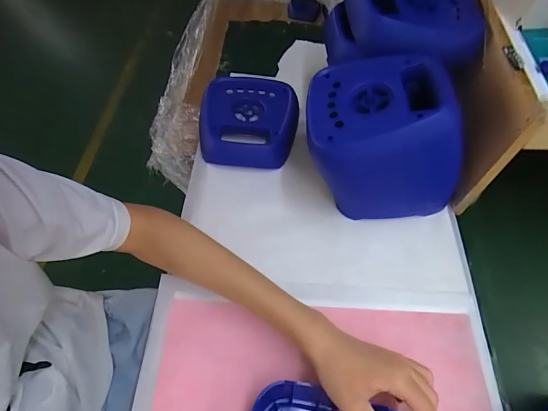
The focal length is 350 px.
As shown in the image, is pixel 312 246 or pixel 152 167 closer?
pixel 312 246

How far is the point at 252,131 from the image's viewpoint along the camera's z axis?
21.82 inches

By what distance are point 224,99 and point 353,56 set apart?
0.729ft

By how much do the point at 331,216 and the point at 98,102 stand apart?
6.487 feet

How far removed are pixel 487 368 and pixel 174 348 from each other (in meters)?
0.371

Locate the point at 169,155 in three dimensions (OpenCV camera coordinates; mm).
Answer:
(-394, -190, 1315)

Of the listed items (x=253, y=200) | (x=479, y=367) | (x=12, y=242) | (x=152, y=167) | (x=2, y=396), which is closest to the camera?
(x=12, y=242)

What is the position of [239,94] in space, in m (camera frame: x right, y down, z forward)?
(-0.060, -0.191, 0.598)

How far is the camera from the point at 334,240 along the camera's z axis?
19.07 inches

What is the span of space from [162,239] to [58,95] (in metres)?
2.070

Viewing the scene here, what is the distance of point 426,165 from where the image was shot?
418 mm

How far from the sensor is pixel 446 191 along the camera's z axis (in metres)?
0.474

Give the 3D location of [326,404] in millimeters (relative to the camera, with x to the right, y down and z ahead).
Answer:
(56, 213, 373)

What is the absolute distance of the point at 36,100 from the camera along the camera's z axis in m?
1.984

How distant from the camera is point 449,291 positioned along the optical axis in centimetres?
45.8

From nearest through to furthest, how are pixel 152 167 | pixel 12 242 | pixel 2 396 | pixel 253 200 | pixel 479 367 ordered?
pixel 12 242, pixel 2 396, pixel 479 367, pixel 253 200, pixel 152 167

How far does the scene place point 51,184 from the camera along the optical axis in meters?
0.326

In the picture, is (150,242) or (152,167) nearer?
(150,242)

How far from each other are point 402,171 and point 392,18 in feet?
0.674

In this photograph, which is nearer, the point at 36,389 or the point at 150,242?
the point at 150,242

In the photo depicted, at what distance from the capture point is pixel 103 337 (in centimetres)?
52.4

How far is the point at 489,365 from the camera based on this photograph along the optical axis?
16.34 inches

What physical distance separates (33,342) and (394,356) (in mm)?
450
